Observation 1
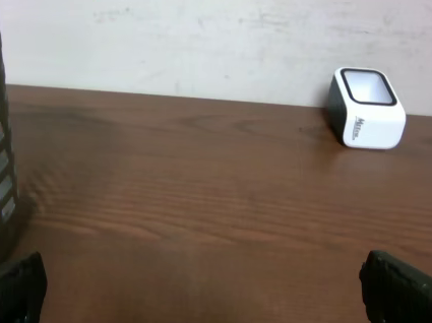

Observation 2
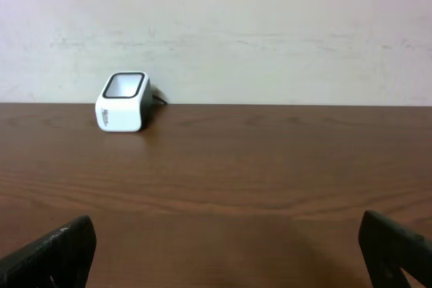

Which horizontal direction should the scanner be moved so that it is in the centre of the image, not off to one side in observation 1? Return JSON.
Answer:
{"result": "left"}
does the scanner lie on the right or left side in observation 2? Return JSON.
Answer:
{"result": "left"}
